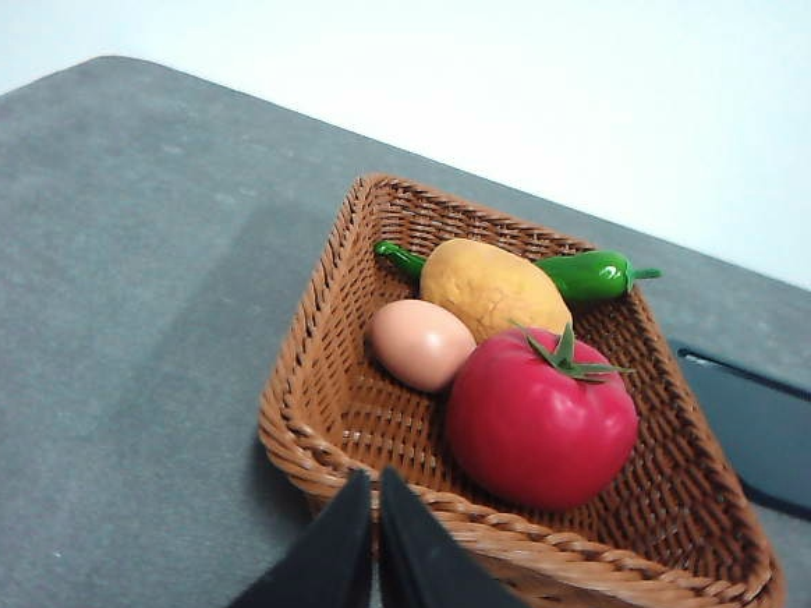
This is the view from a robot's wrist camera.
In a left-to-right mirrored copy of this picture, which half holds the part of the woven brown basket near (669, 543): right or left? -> Left
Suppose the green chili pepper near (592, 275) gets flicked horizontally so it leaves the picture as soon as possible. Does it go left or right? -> Right
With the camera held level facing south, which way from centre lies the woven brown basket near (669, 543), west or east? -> West
